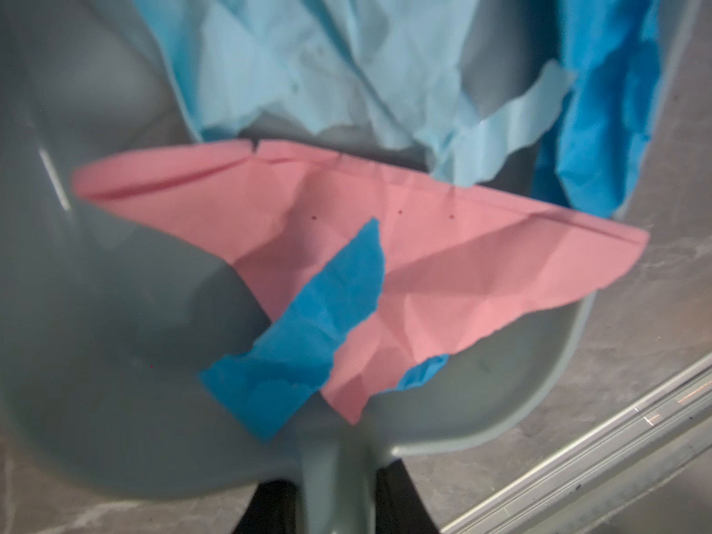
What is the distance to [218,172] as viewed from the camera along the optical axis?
0.173 ft

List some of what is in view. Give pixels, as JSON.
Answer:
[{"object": "dustpan", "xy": [57, 323]}]

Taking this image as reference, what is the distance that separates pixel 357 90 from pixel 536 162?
0.043 metres

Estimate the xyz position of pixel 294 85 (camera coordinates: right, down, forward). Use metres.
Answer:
(-0.011, -0.030, 0.052)

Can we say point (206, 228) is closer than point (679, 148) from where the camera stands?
Yes

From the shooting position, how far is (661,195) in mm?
102

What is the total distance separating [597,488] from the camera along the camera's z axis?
8.57 inches

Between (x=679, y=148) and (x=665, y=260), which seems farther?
(x=665, y=260)

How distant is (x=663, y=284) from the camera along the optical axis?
0.411 ft

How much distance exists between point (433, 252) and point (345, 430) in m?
0.044

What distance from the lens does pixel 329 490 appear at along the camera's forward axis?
7.0 cm

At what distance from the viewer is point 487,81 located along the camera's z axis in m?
0.062

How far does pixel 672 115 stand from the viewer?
0.088 metres

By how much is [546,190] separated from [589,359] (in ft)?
0.344

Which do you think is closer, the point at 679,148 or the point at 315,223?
the point at 315,223

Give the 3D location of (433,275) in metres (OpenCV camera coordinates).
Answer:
(0.017, 0.002, 0.067)

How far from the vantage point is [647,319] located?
0.134 m

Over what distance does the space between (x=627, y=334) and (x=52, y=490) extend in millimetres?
219
